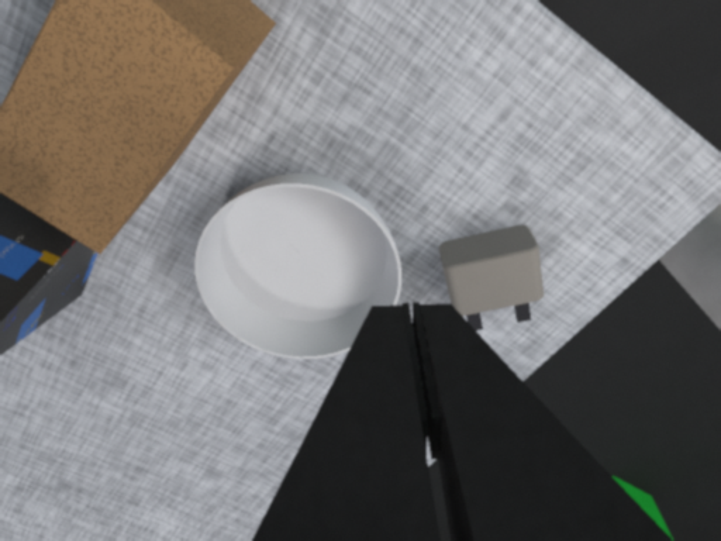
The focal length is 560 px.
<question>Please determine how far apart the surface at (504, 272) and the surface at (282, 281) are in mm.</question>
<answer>100</answer>
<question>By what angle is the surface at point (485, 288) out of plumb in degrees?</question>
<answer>90</answer>
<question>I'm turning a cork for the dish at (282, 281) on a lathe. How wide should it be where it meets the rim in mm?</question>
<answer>83</answer>
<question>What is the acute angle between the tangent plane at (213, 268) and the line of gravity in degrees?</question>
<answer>14</answer>
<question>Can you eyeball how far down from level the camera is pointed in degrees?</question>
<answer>58</answer>
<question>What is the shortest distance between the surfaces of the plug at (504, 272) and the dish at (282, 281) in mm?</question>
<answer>18</answer>
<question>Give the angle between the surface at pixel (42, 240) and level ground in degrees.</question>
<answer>90</answer>
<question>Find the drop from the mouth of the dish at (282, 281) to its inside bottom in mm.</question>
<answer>21</answer>
